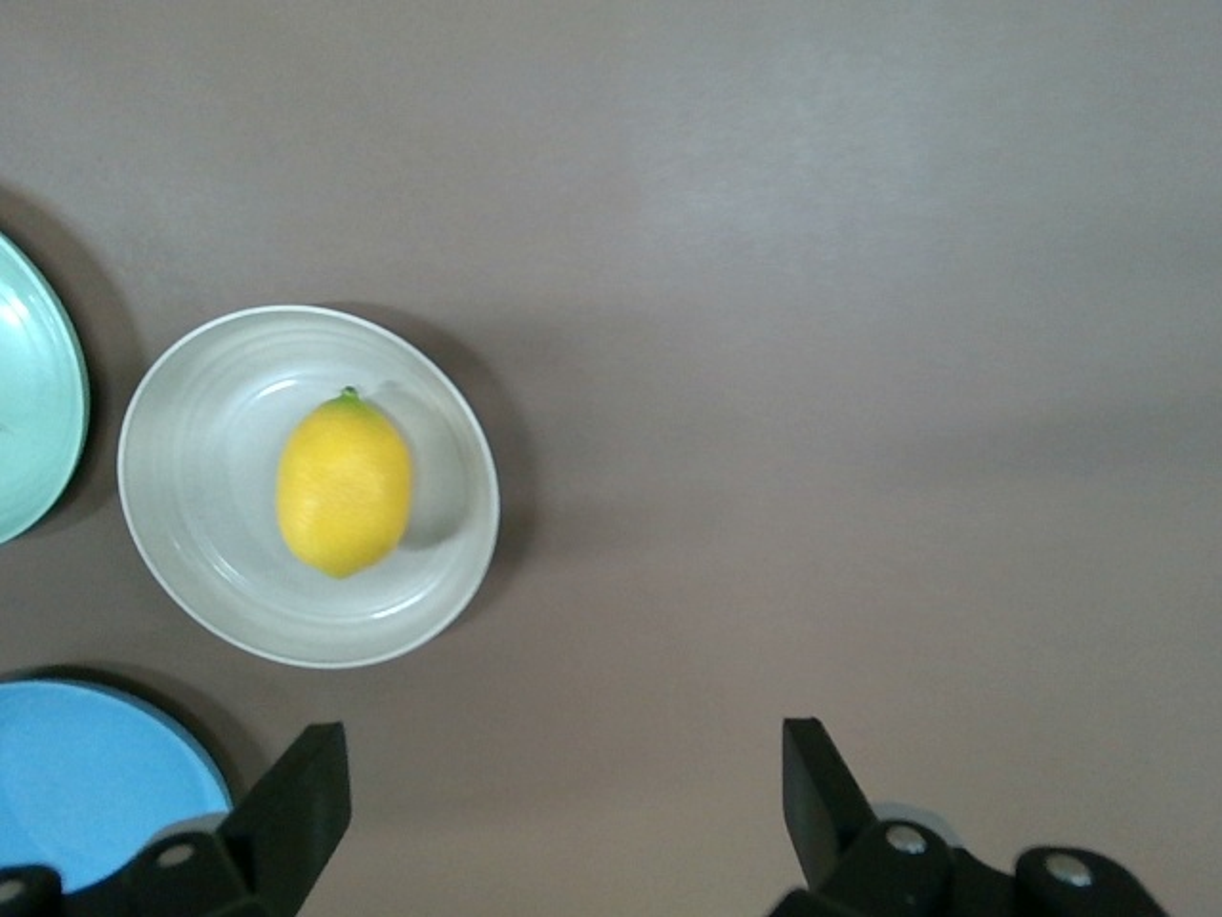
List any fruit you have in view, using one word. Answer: Lemon
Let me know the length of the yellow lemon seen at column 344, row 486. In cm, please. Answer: 9.0
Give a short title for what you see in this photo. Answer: Yellow fruit in a pale dish
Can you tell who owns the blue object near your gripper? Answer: No, I can't tell from the photo.
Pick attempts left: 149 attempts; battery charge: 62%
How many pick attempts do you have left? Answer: 149 attempts
